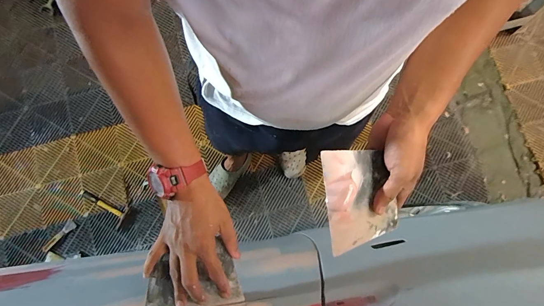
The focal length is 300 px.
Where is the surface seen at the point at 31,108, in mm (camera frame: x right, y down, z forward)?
(-1197, -222, 1510)

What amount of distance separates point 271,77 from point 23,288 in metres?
0.62

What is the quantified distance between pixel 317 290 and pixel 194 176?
26.6 centimetres

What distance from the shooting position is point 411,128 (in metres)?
0.37

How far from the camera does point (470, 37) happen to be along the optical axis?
0.36 metres

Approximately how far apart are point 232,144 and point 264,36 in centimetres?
49.0

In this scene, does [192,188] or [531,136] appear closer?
[192,188]

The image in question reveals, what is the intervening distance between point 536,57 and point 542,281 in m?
1.54

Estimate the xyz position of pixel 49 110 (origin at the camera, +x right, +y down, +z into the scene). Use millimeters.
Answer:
(-1110, -209, 1517)

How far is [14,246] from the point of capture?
1.36 metres

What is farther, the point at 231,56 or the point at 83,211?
the point at 83,211

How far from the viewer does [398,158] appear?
1.222 ft

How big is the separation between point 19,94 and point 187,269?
1673 mm

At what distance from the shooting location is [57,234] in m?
1.38

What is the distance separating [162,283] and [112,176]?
115.2 cm

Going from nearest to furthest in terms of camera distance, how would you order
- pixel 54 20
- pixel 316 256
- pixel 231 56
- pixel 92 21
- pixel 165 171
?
pixel 92 21 < pixel 231 56 < pixel 165 171 < pixel 316 256 < pixel 54 20

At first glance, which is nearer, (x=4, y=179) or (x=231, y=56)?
(x=231, y=56)

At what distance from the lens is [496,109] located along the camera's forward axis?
4.960 ft

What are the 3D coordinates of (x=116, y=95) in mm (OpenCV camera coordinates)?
(-179, -66, 351)

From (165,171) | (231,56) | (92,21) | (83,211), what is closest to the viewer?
(92,21)

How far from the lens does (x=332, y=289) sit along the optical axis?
49.1 centimetres

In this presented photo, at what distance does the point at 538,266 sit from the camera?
1.628ft

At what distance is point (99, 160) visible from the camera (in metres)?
1.47
